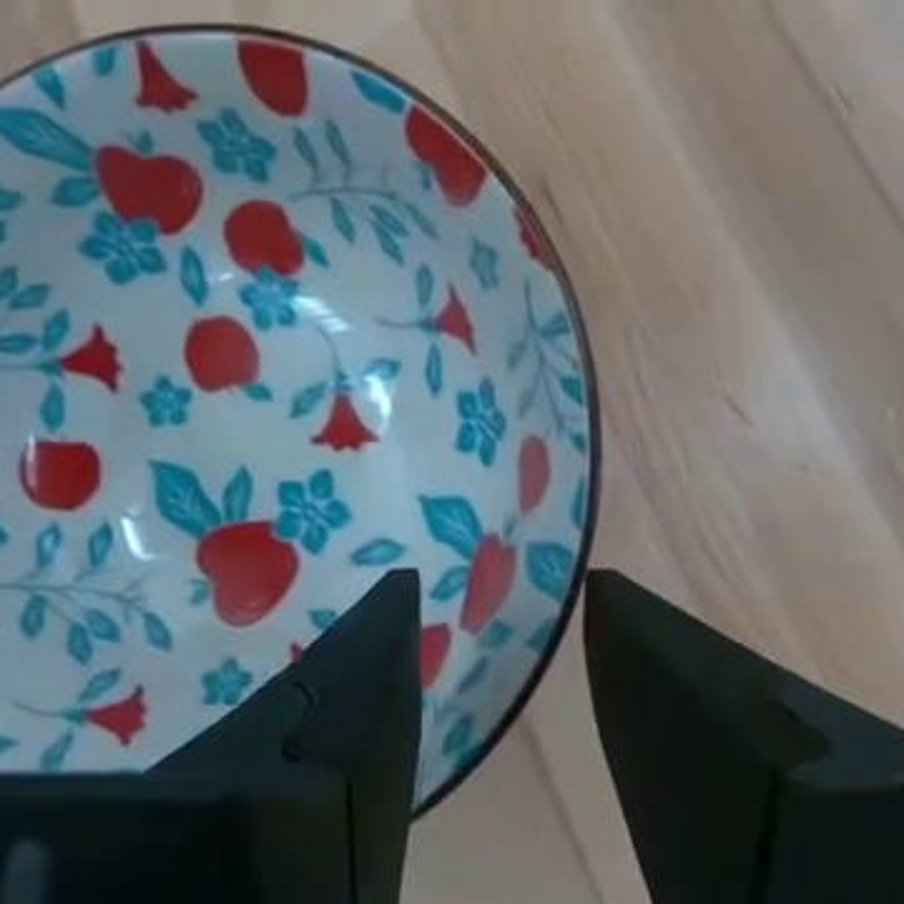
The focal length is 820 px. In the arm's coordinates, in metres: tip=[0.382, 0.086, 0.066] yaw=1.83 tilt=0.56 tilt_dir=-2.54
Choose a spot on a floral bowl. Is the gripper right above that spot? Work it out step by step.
Floral bowl: at (202, 385)
Spot straight below the gripper: (507, 595)
Error right in the image ≈ -0.064 m
Error up in the image ≈ 0.041 m
Image right, in the arm's axes = (cos(yaw), sin(yaw)) = (cos(1.83), sin(1.83)) = (-0.256, 0.967)
Image up, in the arm's axes = (-sin(yaw), cos(yaw)) = (-0.967, -0.256)
Move = error right · image right + error up · image up = -0.064 · (-0.256, 0.967) + 0.041 · (-0.967, -0.256) = (-0.023, -0.072) m
Goal = tip + move = (0.382, 0.086) + (-0.023, -0.072) = (0.359, 0.014) m
Length of the move = √((-0.023)² + (-0.072)²) = 0.076 m
Lined up (within 0.02 m)? 0.076 ≥ 0.02, so no
